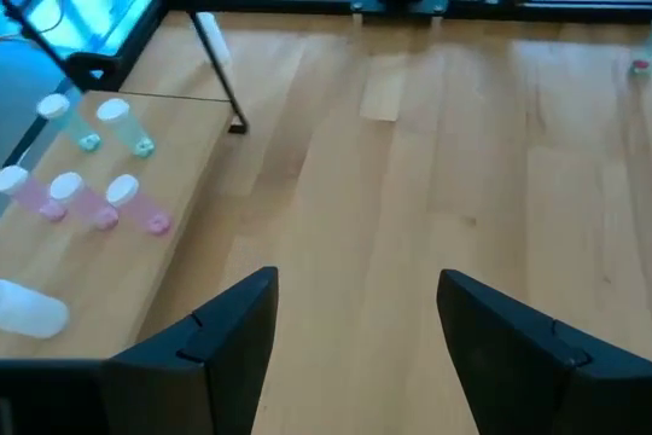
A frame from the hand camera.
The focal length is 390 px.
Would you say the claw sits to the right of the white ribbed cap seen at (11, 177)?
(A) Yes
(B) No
(A)
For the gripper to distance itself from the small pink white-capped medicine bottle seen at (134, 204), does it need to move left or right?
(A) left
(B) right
(B)
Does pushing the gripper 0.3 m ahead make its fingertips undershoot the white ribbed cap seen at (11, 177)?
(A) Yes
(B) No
(B)
